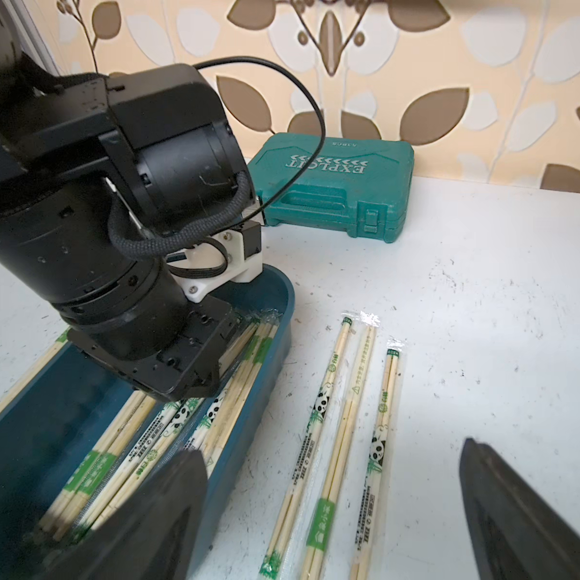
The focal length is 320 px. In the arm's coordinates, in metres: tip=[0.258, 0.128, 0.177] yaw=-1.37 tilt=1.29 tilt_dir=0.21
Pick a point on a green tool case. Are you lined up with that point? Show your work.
Green tool case: at (332, 185)
Spot straight below the gripper: (339, 575)
Offset right in the picture: about 0.002 m
Offset up in the picture: about 0.379 m
Picture right, in the arm's axes = (cos(yaw), sin(yaw)) = (cos(-1.37), sin(-1.37)) = (0.199, -0.980)
Picture up, in the arm's axes = (-sin(yaw), cos(yaw)) = (0.980, 0.199)
Move = offset right * picture right + offset up * picture up = 0.002 * (0.199, -0.980) + 0.379 * (0.980, 0.199) = (0.372, 0.073) m
Target = tip + move = (0.258, 0.128) + (0.372, 0.073) = (0.630, 0.201) m
Distance to move = sqrt(0.372^2 + 0.073^2) = 0.379 m
Lined up (within 0.02 m)? 0.379 >= 0.02, so no
